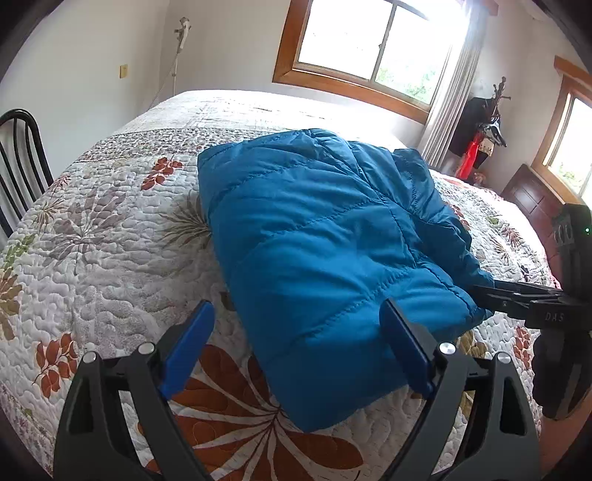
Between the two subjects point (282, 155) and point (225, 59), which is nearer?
point (282, 155)

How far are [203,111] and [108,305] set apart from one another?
0.673 m

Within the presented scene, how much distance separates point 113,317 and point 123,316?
13 mm

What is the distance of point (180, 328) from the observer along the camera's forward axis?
0.279 ft

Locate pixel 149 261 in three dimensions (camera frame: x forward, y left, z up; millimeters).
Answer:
(204, 157, -19)

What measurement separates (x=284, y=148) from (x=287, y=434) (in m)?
0.252

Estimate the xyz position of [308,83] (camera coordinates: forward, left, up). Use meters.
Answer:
(1.512, -0.088, 1.293)

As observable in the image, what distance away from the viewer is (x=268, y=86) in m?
1.486

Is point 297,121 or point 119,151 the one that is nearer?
point 119,151

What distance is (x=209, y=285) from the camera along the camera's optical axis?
0.202 m

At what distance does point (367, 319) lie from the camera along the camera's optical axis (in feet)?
0.363

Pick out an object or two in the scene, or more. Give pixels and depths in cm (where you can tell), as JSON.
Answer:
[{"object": "wood-framed window", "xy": [370, 48]}, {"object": "bed", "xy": [111, 237], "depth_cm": 21.2}, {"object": "black metal chair", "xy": [19, 163]}]

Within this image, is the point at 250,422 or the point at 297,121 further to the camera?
the point at 297,121

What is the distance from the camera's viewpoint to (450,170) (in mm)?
2007

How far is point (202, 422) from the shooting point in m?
0.117

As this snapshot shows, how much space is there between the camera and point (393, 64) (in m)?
1.436

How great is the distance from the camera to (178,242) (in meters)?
0.230

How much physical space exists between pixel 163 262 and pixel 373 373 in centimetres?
21.3
